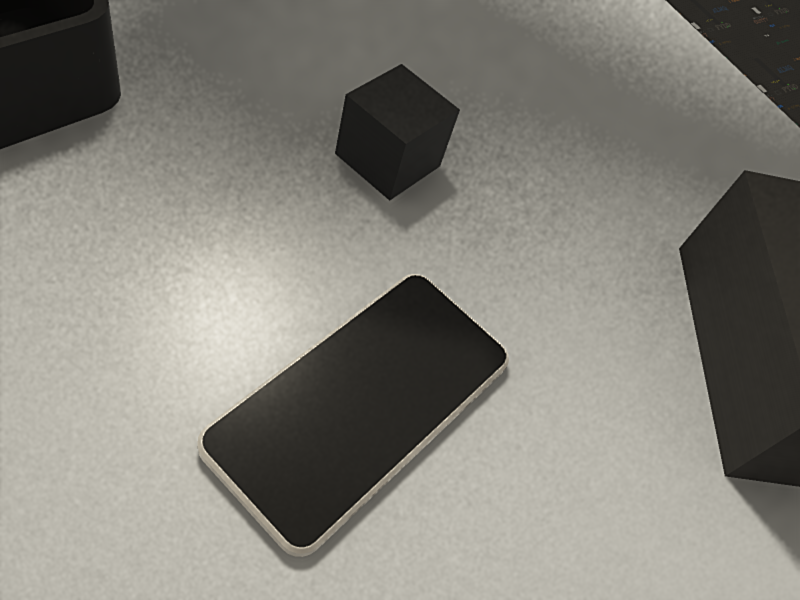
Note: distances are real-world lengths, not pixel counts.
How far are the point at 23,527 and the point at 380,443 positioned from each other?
147 millimetres

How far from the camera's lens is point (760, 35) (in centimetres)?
204.9

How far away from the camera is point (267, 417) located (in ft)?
1.074

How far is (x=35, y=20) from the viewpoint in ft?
1.451

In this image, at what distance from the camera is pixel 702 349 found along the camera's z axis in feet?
1.332

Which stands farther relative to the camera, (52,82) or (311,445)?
(52,82)

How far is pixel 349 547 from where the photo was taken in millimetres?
311

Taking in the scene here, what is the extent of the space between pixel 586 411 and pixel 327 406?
0.132 m

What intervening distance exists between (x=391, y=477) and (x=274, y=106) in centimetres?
24.1

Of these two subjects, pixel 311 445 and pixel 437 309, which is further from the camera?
pixel 437 309

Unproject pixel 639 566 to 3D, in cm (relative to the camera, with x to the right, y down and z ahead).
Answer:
(10.8, 12.0, 33.3)

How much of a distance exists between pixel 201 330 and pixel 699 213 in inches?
12.47

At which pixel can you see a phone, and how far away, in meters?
[351, 412], 0.337 meters

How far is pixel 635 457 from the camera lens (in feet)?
1.192

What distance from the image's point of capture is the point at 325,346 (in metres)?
0.353

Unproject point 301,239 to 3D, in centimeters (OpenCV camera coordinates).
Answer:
(-5.3, -3.2, 39.6)

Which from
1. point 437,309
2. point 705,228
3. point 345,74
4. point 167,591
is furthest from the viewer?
point 345,74

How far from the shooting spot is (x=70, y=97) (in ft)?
1.294
